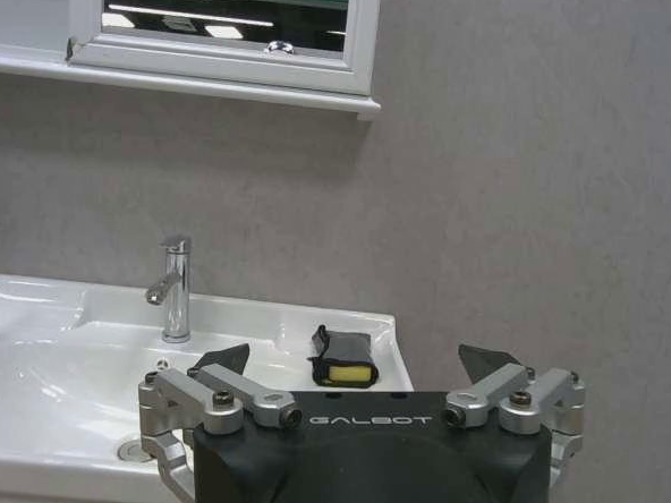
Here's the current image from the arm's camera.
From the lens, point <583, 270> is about 85.7 cm away.
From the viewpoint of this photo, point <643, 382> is 89.9 cm away.
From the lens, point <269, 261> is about 84.6 cm away.
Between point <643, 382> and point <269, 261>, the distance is 80.9 cm.
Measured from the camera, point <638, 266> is 85.5 cm away.
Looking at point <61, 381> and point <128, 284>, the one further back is point <128, 284>.
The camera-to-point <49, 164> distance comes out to 80.9 cm.
